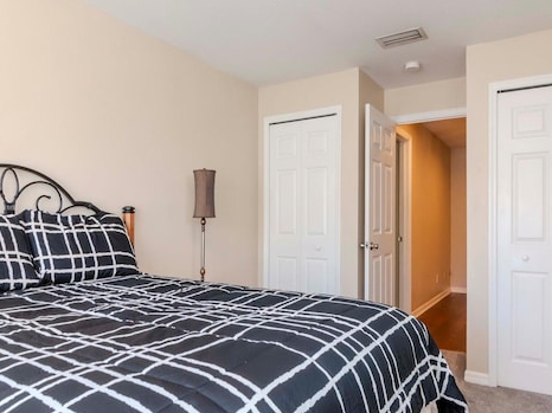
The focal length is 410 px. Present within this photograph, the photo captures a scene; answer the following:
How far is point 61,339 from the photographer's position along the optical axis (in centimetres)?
108

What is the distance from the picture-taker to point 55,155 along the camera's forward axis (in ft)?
7.74

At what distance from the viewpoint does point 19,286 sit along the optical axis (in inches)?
70.0

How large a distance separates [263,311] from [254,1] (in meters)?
1.91

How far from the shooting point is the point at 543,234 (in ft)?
9.08

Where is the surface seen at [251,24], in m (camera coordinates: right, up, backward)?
(-0.16, 1.20, -2.78)

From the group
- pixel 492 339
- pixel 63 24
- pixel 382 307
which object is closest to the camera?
pixel 382 307

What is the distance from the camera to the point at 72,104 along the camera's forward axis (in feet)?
8.03

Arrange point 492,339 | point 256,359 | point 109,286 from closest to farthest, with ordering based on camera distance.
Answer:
point 256,359, point 109,286, point 492,339

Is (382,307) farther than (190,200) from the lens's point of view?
No

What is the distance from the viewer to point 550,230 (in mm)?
2750

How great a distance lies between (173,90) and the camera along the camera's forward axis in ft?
10.3

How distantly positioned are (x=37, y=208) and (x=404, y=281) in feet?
12.1

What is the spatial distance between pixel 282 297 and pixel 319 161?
218 centimetres

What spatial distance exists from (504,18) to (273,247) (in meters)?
2.51

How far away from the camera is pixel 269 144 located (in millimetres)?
4000

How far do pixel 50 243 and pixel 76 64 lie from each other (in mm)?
1132

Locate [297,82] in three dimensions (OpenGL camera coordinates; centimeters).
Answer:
(20, 114, -386)

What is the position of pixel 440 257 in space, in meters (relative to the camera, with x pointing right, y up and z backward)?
(2.47, -0.77, -6.19)

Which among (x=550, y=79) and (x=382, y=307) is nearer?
(x=382, y=307)

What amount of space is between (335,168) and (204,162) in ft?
3.70

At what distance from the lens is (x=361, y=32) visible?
2.89 meters

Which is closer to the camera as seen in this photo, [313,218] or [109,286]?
[109,286]
